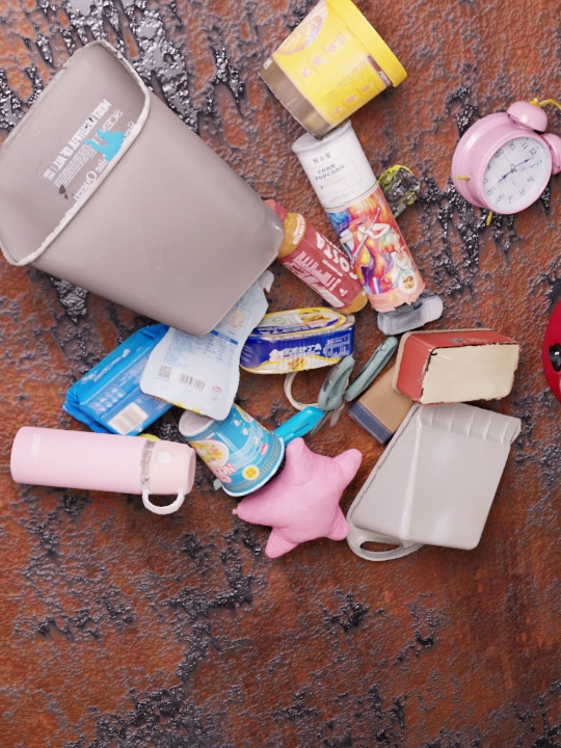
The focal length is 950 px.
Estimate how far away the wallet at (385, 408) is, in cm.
129.4
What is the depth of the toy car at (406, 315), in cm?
123.0
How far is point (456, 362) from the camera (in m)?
1.222
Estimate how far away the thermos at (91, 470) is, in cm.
108.3
